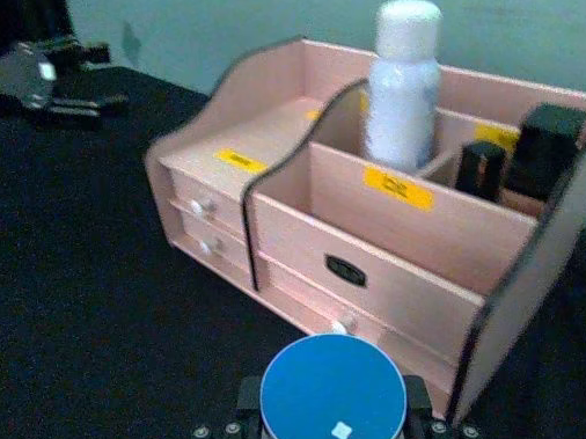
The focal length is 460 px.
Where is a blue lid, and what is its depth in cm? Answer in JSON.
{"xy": [332, 394], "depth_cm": 14.5}
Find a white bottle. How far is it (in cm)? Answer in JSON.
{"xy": [404, 71], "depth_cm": 26.4}
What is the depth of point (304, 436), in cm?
13.7
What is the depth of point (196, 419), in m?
0.271
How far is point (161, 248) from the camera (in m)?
0.403
